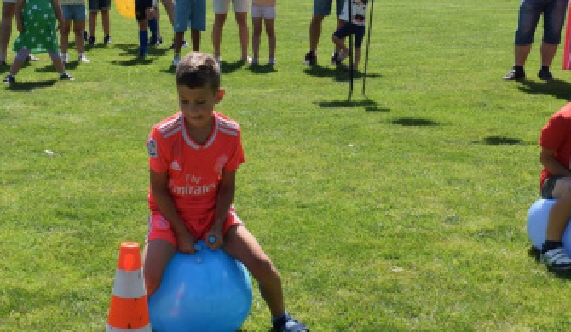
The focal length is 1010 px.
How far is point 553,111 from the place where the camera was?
10.6 metres

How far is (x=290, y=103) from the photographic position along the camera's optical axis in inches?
441

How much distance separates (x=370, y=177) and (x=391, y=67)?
6021 mm

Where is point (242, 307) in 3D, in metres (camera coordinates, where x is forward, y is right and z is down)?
(4.89, -0.20, 0.68)

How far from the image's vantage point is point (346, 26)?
42.3 feet

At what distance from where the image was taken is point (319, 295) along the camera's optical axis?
219 inches

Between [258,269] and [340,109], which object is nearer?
[258,269]

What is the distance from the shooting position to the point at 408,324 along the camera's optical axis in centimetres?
518

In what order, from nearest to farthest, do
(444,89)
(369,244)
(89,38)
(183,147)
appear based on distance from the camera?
(183,147)
(369,244)
(444,89)
(89,38)

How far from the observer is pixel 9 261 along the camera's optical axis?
6128mm

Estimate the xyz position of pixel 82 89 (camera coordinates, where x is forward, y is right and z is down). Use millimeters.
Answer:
(11991, -2378, -903)

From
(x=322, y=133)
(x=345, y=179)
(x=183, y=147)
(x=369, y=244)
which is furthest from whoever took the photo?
(x=322, y=133)

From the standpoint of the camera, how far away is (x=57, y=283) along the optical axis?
576 centimetres

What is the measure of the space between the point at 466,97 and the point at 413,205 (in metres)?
4.49

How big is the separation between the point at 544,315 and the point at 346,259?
1.34m

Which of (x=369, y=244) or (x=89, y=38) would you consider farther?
(x=89, y=38)

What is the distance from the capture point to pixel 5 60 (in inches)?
556

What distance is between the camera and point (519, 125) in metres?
10.1

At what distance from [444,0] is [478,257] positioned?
18.7 metres

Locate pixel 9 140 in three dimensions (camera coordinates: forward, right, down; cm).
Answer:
(932, -251, -23)

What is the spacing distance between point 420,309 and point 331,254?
971mm

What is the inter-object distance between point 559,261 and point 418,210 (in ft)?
4.89

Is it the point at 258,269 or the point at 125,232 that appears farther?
the point at 125,232
